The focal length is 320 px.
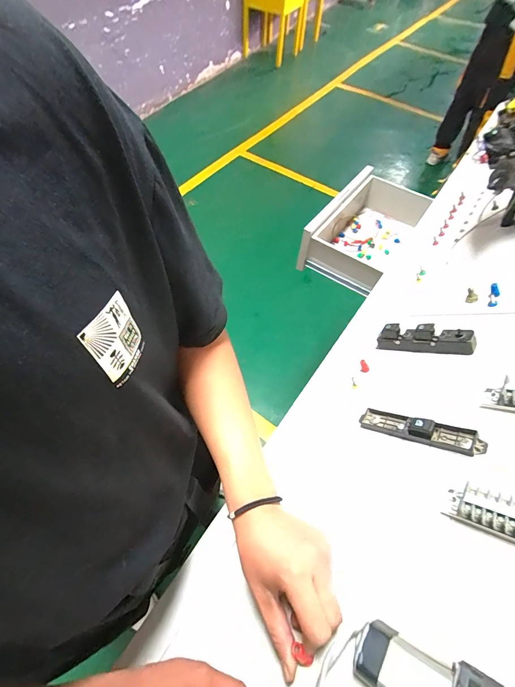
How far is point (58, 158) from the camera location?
18.3cm

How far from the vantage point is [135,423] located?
264mm

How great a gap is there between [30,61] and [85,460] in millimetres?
238

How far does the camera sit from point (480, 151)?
2.987ft

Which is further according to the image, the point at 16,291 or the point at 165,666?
the point at 165,666

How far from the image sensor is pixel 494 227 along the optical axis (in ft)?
2.112

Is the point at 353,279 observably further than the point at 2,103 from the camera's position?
Yes

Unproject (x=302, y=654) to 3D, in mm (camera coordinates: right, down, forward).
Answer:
(40, 274, 283)

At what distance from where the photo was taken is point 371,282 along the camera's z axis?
83.6 centimetres

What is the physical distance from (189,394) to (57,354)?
22.0cm

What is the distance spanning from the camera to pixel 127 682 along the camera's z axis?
0.262 metres

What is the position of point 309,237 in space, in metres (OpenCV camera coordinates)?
(0.143, -0.291, 0.887)

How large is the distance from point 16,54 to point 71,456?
0.753 feet

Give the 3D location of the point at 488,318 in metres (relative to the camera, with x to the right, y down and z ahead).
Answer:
(0.354, -0.038, 0.492)

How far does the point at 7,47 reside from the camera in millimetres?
163

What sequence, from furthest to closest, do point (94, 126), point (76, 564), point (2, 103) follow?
1. point (76, 564)
2. point (94, 126)
3. point (2, 103)

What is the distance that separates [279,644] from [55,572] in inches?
7.79

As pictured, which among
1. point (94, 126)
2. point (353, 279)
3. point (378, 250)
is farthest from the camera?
point (378, 250)

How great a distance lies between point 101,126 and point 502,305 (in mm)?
550

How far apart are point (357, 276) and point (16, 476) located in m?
0.828

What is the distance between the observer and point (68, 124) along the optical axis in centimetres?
18.6

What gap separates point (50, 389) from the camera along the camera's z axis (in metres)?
0.189

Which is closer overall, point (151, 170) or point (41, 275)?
point (41, 275)
